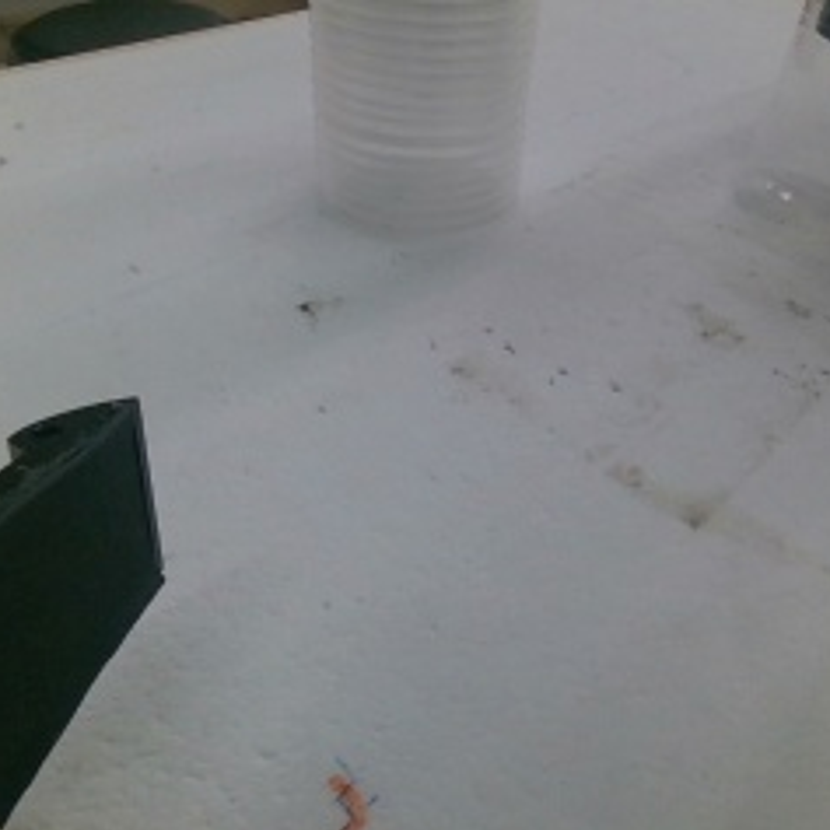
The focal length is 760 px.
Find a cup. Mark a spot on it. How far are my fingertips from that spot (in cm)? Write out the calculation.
Where the fingertips would meet: pixel (509, 470), depth ≈ 11.4 cm
Cup: pixel (422, 61), depth ≈ 21.5 cm
Ahead = object depth - fingertip depth = 21.5 - 11.4 = 10.1 cm
Right of the fingertips ≈ -1.6 cm
Down from the fingertips ≈ -10.9 cm
Distance = √(ahead² + right² + down²) = √(10.1² + (-1.6)² + (-10.9)²) = 14.9 cm
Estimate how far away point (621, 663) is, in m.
0.14
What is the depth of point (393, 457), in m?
0.17
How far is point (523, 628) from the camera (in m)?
0.14
